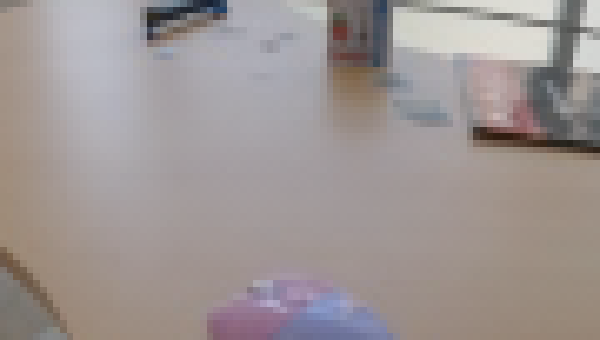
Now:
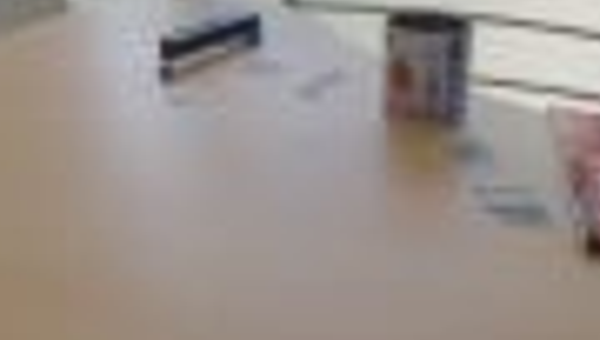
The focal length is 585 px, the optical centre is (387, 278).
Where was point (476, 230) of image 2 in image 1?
[393, 126]
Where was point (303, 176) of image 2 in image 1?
[265, 97]
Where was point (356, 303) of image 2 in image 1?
[306, 164]
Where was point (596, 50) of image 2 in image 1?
[526, 33]
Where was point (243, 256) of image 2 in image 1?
[224, 142]
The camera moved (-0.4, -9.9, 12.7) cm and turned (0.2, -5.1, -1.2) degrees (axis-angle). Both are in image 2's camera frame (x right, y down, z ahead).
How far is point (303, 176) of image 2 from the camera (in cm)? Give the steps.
Same point in image 1: (265, 97)
Lens distortion: too large to triangulate
Depth by eye ≈ 41.2 cm
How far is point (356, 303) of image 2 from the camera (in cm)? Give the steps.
Same point in image 1: (306, 164)
Lens distortion: small
Without the rotation = (306, 164) rotated by (-0.2, 5.1, 1.2) degrees = (361, 166)
Shift in y = 166 − 303 = -137 px
Pixels from centre = 166 − 278 = -112 px
Depth = (focal length × move down − pixels from centre × move ahead) / shift = (585 × (-9.9) − (-112) × 12.7) / (-137) = (-5791.5 − (-1422.4)) / (-137) = -4369.1 / (-137) = 31.9 cm
